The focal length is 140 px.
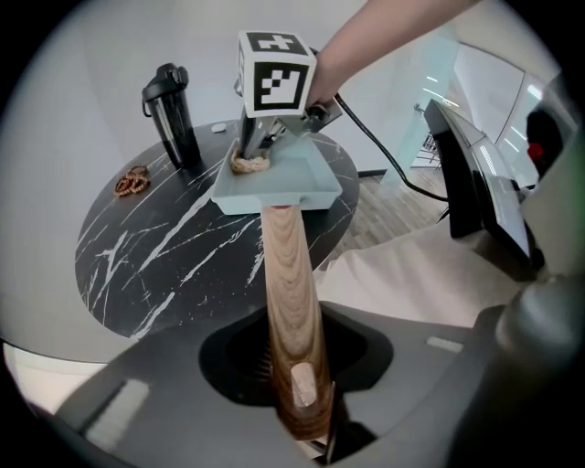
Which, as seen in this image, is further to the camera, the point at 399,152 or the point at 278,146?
the point at 399,152

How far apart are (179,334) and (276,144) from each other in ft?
1.089

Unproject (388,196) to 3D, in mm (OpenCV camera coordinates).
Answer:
(1012, -388, 1270)

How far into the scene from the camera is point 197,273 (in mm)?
128

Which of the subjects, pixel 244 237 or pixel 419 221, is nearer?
pixel 244 237

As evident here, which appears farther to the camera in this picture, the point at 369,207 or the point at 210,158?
the point at 369,207

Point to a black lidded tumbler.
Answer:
[174, 114]

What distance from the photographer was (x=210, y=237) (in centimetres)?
15.5

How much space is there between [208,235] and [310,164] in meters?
0.214

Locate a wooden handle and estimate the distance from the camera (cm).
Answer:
[291, 282], 9.9 cm

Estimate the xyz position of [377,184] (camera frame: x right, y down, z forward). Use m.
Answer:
(0.979, -0.567, 1.387)

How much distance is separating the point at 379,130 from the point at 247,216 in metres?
1.451

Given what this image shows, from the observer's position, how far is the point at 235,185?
0.210 meters

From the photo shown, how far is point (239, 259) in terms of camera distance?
143 mm

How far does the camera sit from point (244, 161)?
0.716 ft

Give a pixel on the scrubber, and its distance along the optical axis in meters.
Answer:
[249, 164], 0.220 meters

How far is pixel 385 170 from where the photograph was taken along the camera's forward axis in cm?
137.9

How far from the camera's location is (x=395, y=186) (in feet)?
4.605

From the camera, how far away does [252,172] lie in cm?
23.1

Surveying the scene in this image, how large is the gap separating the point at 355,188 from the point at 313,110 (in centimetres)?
14.6
